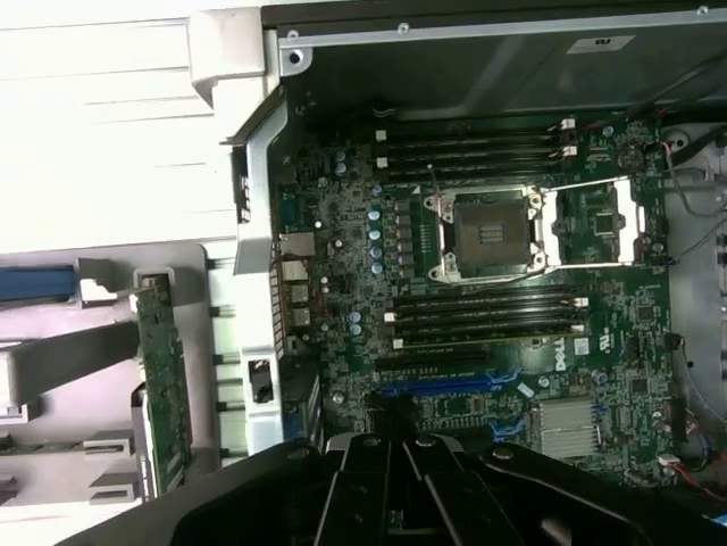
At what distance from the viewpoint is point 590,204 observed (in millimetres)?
353

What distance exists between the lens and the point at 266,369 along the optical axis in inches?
8.00

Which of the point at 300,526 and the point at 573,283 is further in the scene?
the point at 573,283

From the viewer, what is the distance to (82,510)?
368 millimetres

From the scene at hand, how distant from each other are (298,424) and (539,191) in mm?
250

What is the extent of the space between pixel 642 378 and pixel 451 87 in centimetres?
27.3

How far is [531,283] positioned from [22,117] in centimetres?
43.6

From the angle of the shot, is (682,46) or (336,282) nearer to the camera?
(682,46)

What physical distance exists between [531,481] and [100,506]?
40.1cm

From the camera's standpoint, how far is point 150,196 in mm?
366

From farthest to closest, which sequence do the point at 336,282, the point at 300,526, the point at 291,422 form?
the point at 336,282
the point at 291,422
the point at 300,526

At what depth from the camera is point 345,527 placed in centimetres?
7.2

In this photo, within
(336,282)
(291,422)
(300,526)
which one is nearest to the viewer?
(300,526)

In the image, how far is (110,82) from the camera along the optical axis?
0.364m

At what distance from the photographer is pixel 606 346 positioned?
14.01 inches

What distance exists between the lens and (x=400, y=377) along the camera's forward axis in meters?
0.353

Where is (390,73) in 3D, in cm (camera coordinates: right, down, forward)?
(1.7, -12.2, 26.4)

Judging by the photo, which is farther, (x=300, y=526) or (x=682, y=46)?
(x=682, y=46)

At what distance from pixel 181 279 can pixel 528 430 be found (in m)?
0.297

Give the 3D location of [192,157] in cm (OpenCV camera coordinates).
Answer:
(-13.9, -9.9, 36.5)

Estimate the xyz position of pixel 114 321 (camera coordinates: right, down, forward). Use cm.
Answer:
(-20.2, 3.5, 36.2)

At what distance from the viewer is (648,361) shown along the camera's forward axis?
0.357 m

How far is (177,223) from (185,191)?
0.027m
